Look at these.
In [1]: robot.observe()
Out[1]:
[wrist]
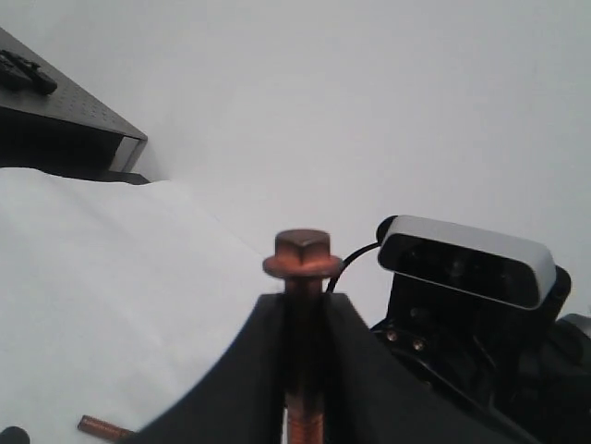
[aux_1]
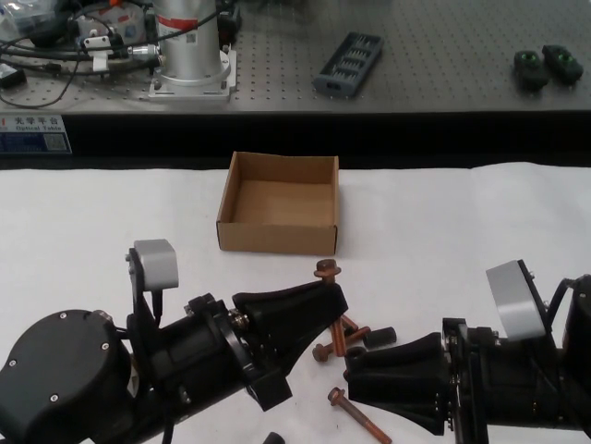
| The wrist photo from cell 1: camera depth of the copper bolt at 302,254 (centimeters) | 10.4 |
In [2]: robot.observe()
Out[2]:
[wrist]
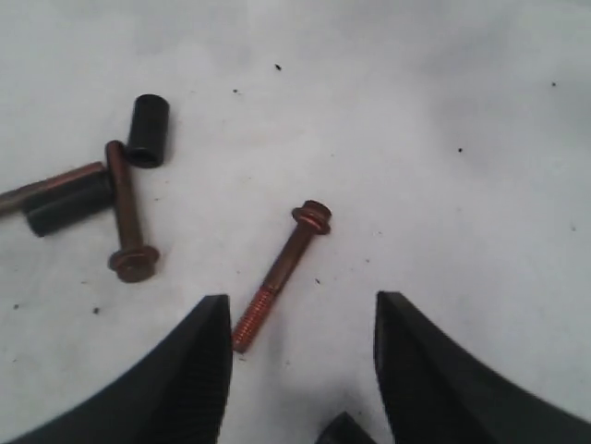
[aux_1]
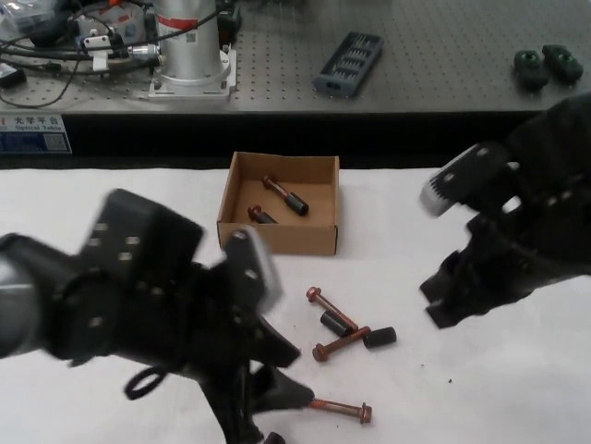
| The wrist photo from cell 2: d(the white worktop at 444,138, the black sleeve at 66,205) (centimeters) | 20.2 |
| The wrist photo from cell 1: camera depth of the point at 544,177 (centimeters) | 65.5 |
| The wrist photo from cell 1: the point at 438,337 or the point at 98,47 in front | point at 438,337 |
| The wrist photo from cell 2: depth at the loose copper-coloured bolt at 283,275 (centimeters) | 21.1 |
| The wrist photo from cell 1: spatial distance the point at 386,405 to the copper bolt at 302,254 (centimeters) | 4.1 |
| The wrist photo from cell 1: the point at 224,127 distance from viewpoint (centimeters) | 81.8 |
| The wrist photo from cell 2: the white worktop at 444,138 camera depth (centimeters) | 26.6 |
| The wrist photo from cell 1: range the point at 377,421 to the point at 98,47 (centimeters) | 99.6 |
